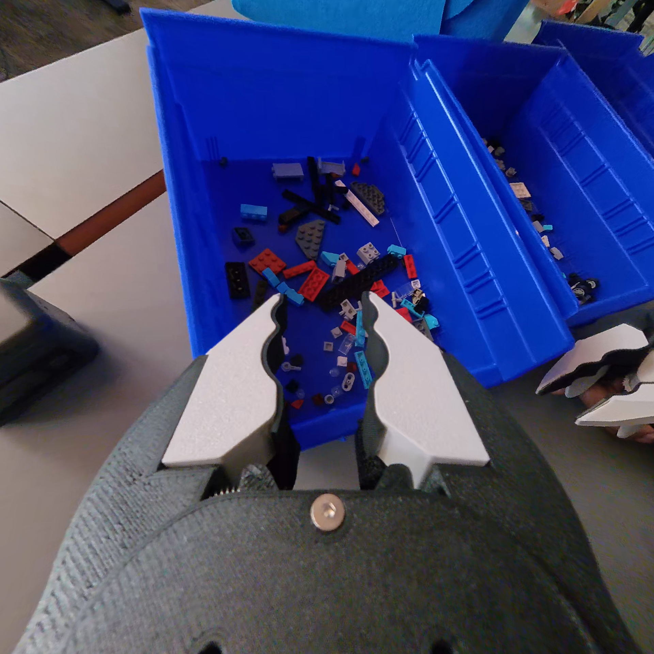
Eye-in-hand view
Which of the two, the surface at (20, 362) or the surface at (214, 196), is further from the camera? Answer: Probably the surface at (214, 196).
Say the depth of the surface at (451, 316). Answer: It's roughly 0.245 metres from the lens.
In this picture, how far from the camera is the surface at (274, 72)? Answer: That's 0.223 metres.
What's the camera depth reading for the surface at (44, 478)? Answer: Approximately 0.169 metres.
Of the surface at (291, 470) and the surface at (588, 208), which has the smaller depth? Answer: That would be the surface at (291, 470).
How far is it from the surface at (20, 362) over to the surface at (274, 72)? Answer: Best guess: 0.268 metres.
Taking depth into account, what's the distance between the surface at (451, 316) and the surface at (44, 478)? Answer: 0.313 metres
